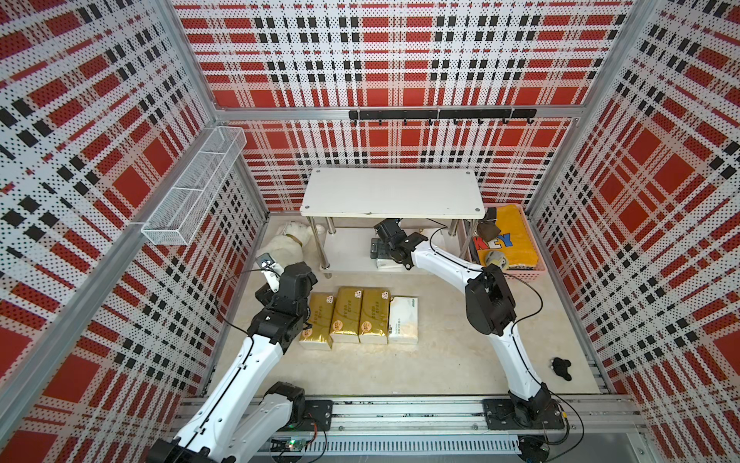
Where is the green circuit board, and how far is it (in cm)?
(282, 444), 71.0 cm
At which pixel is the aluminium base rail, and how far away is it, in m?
(447, 430), 0.738 m
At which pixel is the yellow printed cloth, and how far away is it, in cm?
(515, 239), 104.1 cm
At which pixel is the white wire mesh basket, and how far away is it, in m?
(177, 220), 0.698 m
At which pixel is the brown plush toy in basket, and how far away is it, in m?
(487, 229), 1.047 m
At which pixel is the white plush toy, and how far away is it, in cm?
(286, 249), 99.4 cm
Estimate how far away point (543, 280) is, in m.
1.001
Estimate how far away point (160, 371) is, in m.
0.707
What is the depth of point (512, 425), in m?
0.730
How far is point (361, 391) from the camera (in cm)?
80.0
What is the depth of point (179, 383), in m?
0.766
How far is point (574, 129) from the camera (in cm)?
94.9
